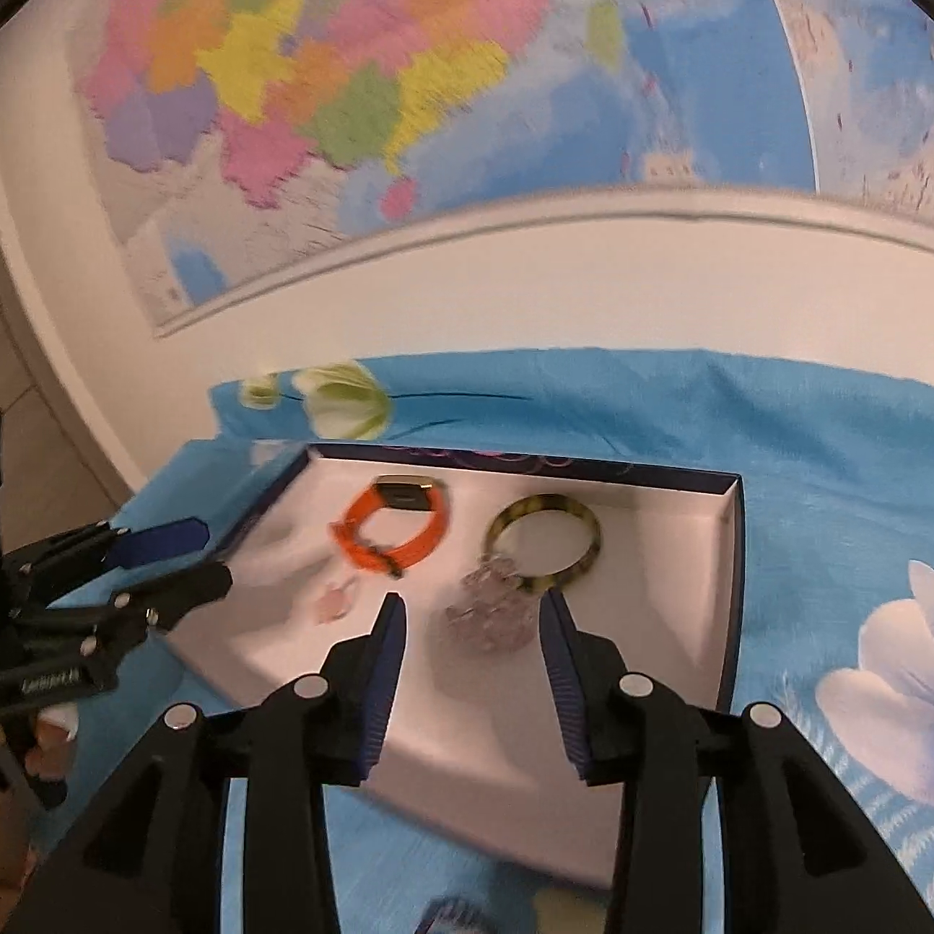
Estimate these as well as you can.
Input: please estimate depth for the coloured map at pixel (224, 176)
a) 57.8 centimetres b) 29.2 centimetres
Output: b
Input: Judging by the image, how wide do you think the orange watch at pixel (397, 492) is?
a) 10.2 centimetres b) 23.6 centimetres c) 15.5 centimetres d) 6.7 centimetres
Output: d
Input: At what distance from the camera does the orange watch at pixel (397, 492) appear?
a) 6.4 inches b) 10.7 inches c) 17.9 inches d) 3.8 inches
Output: b
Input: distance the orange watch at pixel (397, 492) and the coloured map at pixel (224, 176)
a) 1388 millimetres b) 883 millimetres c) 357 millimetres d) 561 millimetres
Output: c
